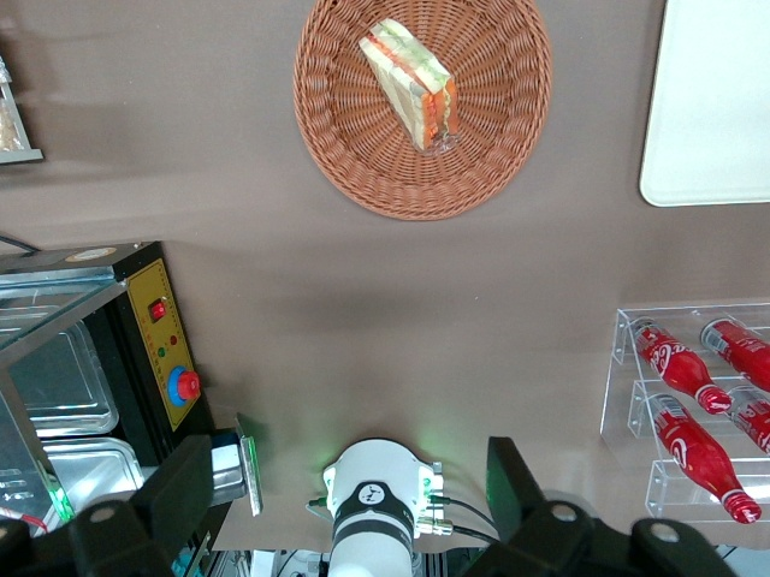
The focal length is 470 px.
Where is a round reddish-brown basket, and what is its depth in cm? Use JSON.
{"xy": [361, 156], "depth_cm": 59.8}
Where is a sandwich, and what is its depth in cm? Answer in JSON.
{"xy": [413, 83], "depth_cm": 46.6}
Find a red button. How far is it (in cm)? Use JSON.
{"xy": [188, 385], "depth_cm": 68.1}
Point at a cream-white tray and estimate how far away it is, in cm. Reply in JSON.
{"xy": [711, 108], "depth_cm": 56.9}
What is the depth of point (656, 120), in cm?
57.6
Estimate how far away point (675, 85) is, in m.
0.561
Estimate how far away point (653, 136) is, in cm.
58.3
